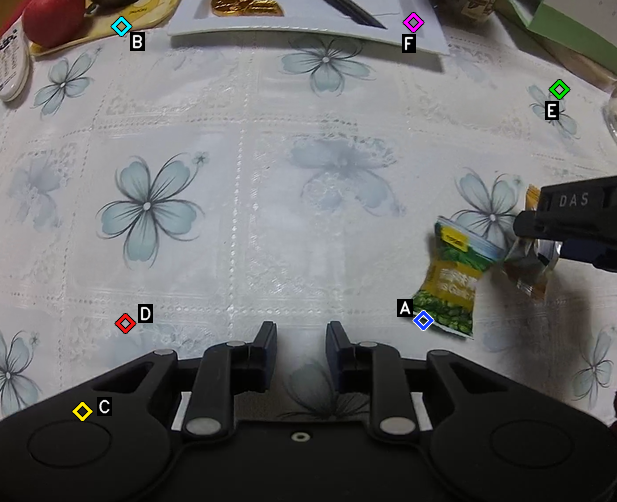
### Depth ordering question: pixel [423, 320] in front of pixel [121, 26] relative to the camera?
Yes

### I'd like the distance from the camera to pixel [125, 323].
Around 18.5 cm

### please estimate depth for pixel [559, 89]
Around 27.4 cm

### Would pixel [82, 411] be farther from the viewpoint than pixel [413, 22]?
No

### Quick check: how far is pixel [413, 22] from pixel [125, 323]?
Around 35.2 cm

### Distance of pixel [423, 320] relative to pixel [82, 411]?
Around 19.4 cm

